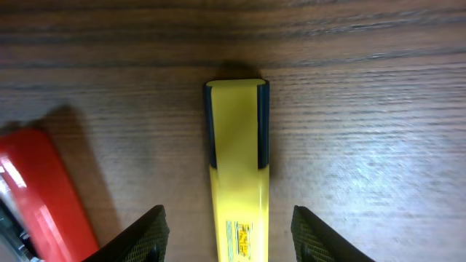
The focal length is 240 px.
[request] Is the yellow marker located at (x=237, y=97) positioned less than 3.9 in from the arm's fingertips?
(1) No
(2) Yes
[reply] 2
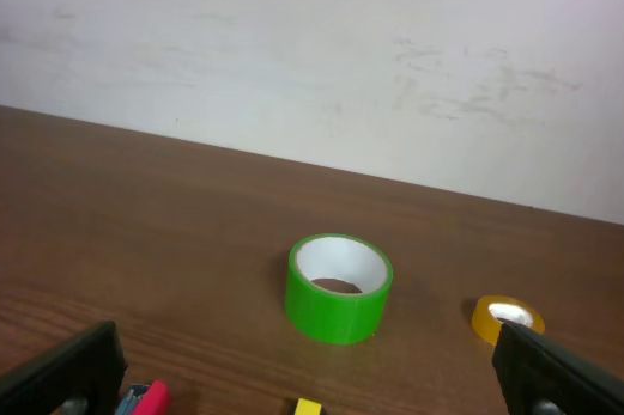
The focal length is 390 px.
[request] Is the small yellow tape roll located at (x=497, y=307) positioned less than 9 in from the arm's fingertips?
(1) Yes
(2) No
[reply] 2
